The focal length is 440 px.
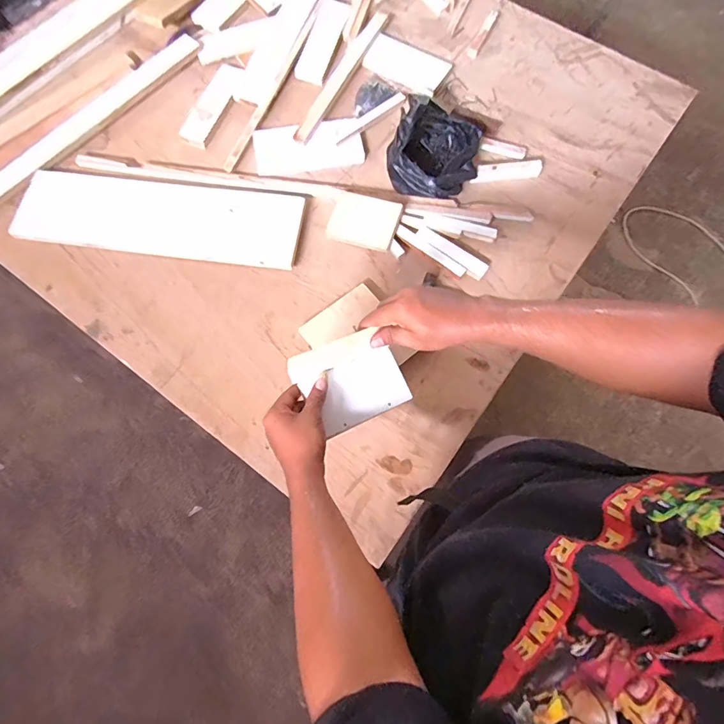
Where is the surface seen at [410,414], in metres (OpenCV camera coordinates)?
(0.081, 0.088, 0.746)

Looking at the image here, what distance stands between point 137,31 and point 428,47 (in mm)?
639

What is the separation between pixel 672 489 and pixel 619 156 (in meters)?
0.839

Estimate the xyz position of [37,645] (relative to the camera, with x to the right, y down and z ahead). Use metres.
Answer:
(-0.845, 0.740, 1.159)

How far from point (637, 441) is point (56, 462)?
1750mm

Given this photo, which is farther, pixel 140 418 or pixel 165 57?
pixel 140 418

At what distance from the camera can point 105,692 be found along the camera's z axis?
116.5 centimetres

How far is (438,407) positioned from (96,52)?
1037 mm

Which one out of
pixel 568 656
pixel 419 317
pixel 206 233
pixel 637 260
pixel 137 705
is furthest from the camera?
pixel 637 260

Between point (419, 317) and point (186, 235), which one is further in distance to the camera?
point (186, 235)

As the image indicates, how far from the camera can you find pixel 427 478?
2.333 ft

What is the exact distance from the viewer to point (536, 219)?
84.9 cm

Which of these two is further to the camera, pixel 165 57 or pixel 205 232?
pixel 165 57

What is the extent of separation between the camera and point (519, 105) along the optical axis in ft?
3.044

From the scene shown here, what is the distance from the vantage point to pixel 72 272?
807mm

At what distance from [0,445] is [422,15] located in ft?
5.402

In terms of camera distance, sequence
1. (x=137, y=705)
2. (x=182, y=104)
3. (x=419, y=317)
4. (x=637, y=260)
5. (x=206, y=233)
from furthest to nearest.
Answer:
(x=637, y=260), (x=137, y=705), (x=182, y=104), (x=206, y=233), (x=419, y=317)

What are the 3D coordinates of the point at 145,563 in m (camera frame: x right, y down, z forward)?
(-0.623, 0.579, 1.278)

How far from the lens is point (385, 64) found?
965 mm

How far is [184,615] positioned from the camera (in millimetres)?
1257

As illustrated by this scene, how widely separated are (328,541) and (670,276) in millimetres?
1650

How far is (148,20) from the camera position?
3.039ft

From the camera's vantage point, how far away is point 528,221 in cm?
84.9
